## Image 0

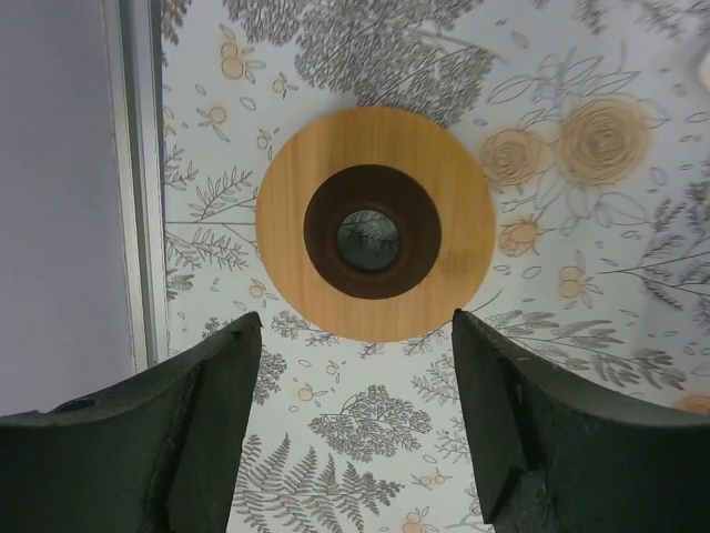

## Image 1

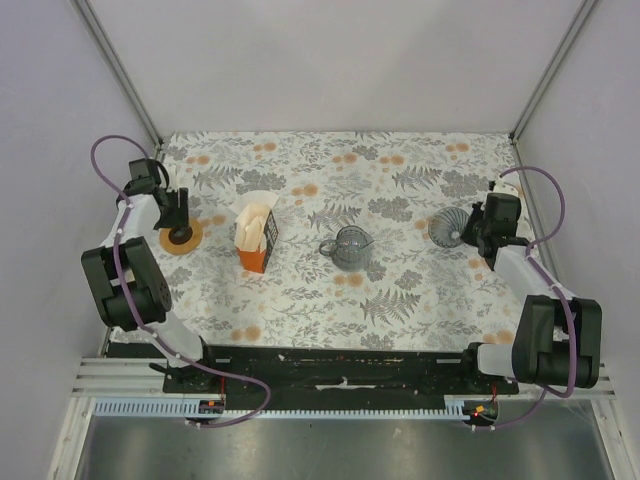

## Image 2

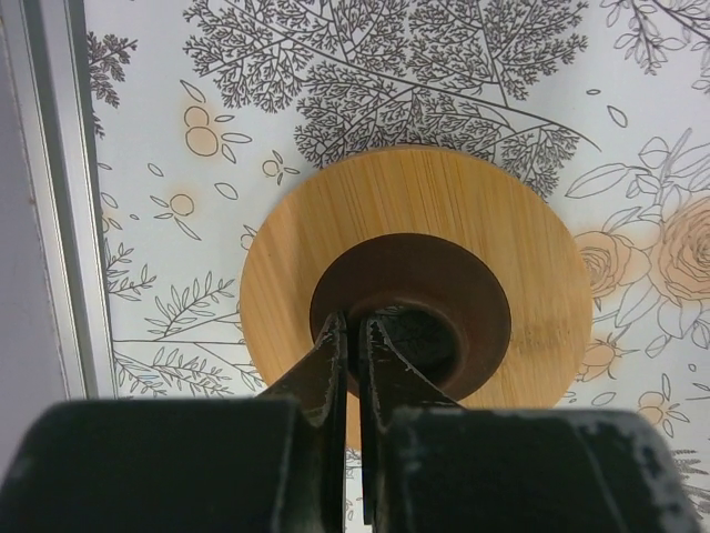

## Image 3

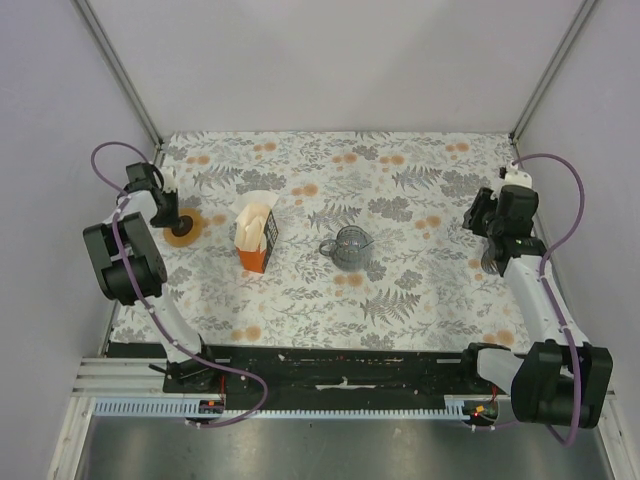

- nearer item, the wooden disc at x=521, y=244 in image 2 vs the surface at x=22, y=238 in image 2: wooden disc at x=521, y=244 in image 2
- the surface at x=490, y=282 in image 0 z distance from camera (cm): 22.7
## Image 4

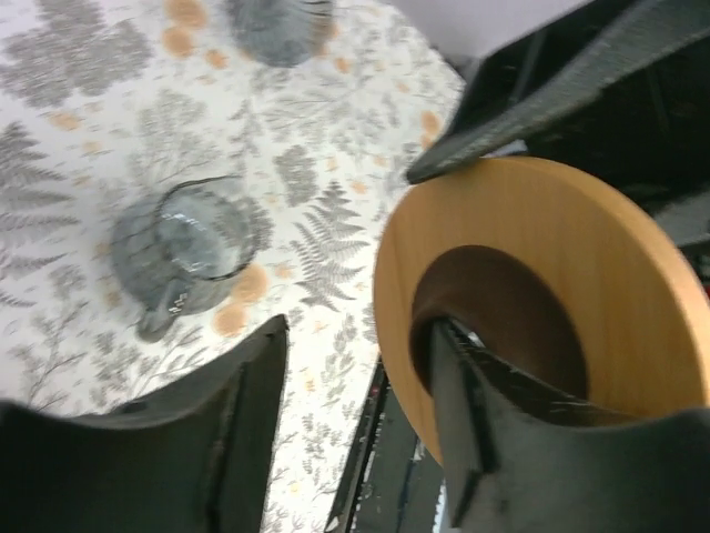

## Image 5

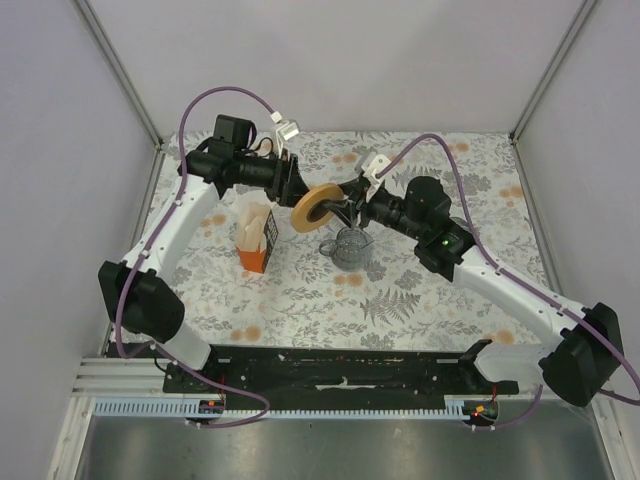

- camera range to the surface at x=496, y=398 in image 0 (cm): 10.2
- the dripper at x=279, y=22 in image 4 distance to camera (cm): 51.5
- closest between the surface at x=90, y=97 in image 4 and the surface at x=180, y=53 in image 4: surface at x=90, y=97 in image 4
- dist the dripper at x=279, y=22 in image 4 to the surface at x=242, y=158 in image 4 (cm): 19.1
